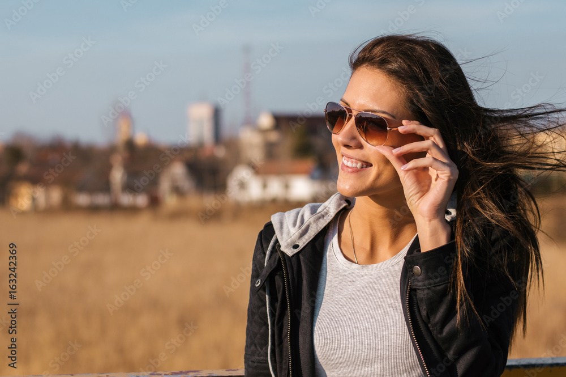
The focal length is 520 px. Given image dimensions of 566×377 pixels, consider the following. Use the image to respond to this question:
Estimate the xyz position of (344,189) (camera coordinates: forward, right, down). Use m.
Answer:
(2.21, 0.26, 0.00)

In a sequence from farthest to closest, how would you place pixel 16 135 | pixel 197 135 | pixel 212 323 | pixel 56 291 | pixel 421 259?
pixel 197 135 > pixel 16 135 > pixel 56 291 > pixel 212 323 > pixel 421 259

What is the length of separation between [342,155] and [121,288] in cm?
1304

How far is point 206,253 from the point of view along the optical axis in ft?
63.0

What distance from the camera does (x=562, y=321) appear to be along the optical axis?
35.2ft

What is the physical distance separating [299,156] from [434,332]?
157ft

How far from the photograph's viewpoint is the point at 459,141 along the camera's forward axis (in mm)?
2287

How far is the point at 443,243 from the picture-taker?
82.7 inches

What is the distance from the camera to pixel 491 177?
227 centimetres

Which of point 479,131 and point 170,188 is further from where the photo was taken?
point 170,188

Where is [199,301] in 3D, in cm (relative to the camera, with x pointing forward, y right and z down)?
(1299, -207, 279)

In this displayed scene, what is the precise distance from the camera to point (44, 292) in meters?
13.6

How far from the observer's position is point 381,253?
233 cm

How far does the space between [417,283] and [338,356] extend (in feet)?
1.45

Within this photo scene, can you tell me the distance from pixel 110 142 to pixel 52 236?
2297cm

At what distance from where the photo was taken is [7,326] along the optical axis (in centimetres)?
1080

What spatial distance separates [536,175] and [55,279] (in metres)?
15.1

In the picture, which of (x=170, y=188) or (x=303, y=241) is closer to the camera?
(x=303, y=241)

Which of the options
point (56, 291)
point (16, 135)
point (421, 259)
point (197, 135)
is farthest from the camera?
point (197, 135)

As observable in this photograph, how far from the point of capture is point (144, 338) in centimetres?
1040

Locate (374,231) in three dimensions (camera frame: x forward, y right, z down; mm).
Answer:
(2363, 412, 194)

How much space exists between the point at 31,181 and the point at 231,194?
14862 mm

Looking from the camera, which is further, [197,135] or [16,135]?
[197,135]
